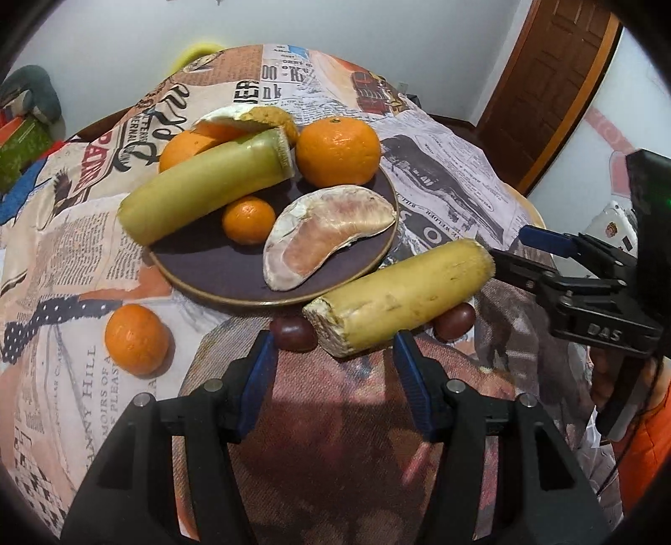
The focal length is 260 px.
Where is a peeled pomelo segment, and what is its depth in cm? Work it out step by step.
Position in the image: (327, 234)
Opposite edges: (300, 197), (334, 252)
Span in pixels = sqrt((334 - 300)^2 + (252 - 197)^2) = 65 px
Physical span ≈ 4.2 cm
Distance from the camera = focal length * physical span / span in pixels = 260 * 4.2 / 65 = 16.8 cm
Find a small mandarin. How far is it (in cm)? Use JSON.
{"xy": [248, 220], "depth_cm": 14.2}
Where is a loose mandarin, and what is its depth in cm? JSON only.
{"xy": [136, 340], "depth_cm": 9.2}
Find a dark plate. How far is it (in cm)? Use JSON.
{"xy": [235, 285], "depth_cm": 13.6}
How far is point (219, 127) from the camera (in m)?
0.117
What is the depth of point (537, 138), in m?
1.269
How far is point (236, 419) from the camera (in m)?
0.065
